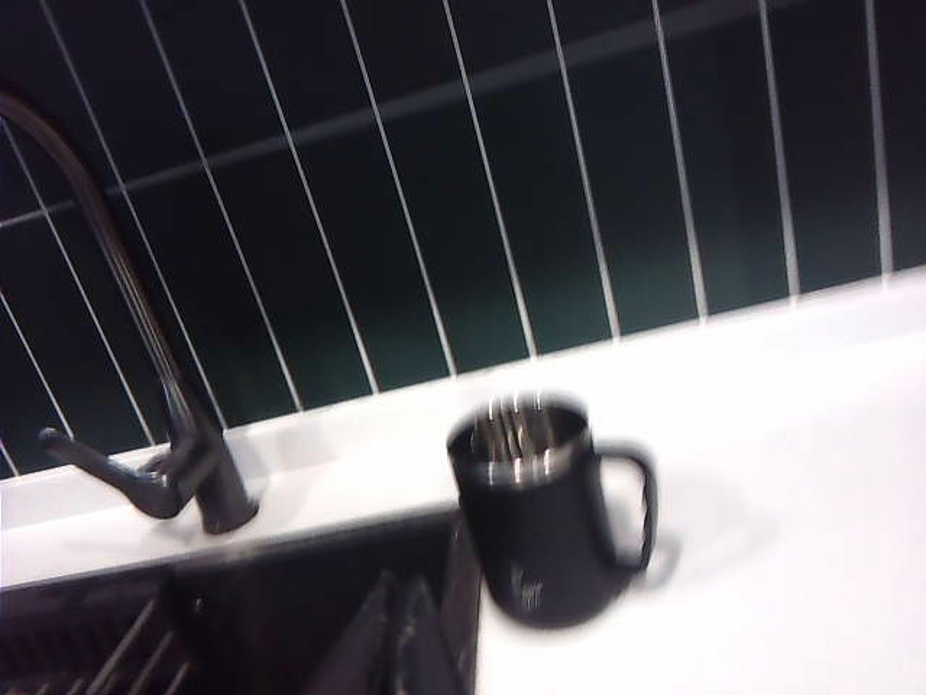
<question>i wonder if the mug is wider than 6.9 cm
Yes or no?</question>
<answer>Yes.</answer>
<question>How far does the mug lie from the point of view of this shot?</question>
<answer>34.6 cm.</answer>
